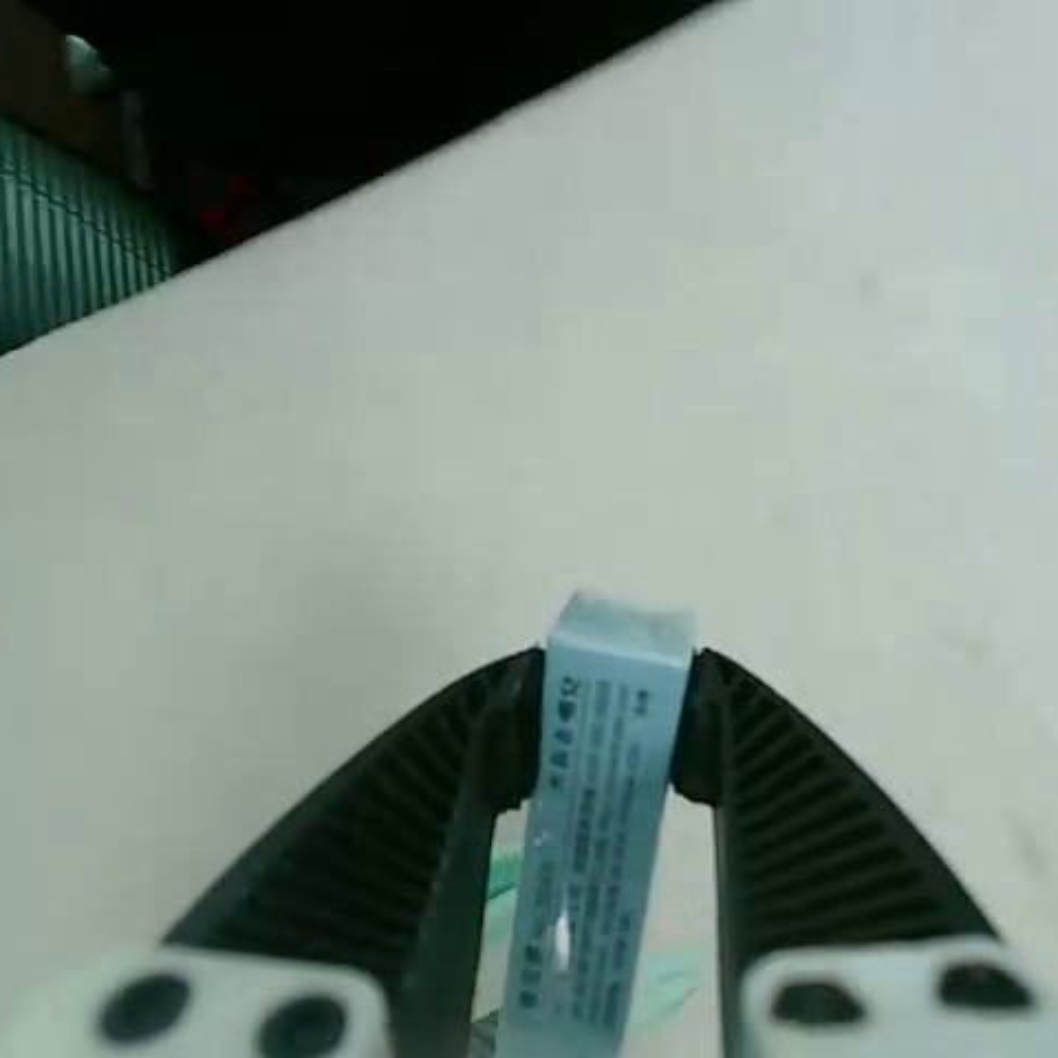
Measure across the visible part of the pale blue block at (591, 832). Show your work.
True size ≈ 1.8 cm
Endpoints: (526, 824), (657, 841)
Apparent size = √((657 - 526)² + (841 - 824)²) = 132 px
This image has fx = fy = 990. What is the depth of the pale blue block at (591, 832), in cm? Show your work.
Distance = focal length · true size / apparent size = 990 · 1.8 / 132 = 13.5 cm
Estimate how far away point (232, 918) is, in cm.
8.5
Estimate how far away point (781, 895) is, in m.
0.090
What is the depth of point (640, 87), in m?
0.397
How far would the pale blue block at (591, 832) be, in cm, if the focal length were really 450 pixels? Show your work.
Distance = focal length · true size / apparent size = 450 · 1.8 / 132 = 6.1 cm
